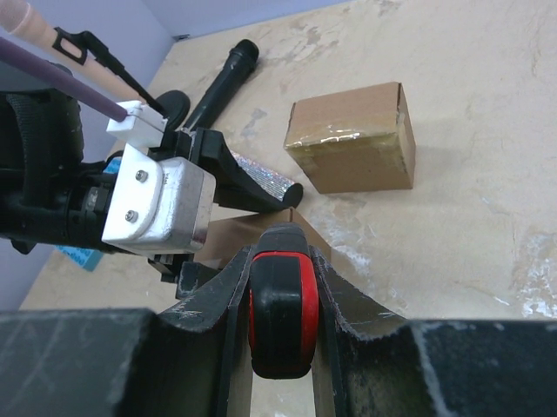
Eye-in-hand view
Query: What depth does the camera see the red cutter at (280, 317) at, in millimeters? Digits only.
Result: 91
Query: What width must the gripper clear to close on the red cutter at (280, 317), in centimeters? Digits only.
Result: 1.8
